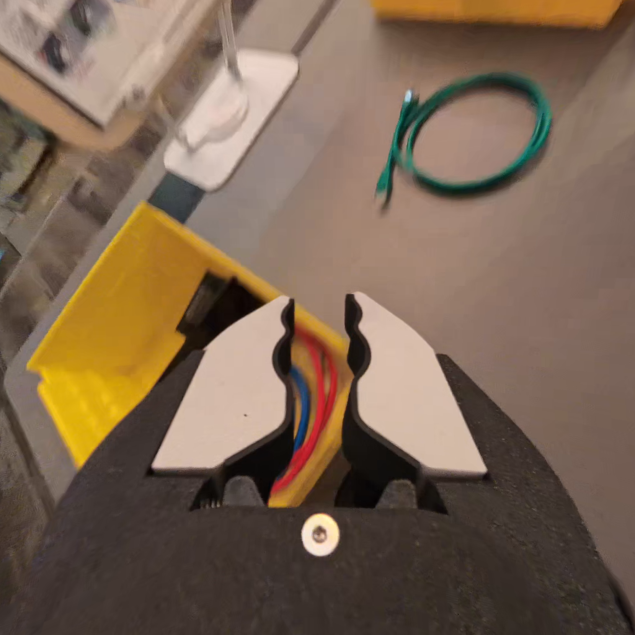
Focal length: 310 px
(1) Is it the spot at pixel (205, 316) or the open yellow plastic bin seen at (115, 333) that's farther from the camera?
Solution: open yellow plastic bin seen at (115, 333)
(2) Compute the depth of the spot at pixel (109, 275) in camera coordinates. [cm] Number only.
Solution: 33.7
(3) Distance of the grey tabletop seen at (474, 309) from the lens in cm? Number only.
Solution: 26.4
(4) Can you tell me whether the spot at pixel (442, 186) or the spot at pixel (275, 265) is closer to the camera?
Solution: spot at pixel (442, 186)
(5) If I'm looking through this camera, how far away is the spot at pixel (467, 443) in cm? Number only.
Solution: 6.7
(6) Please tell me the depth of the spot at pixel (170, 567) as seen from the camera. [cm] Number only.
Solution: 4.6
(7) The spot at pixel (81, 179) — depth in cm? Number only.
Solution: 221.6
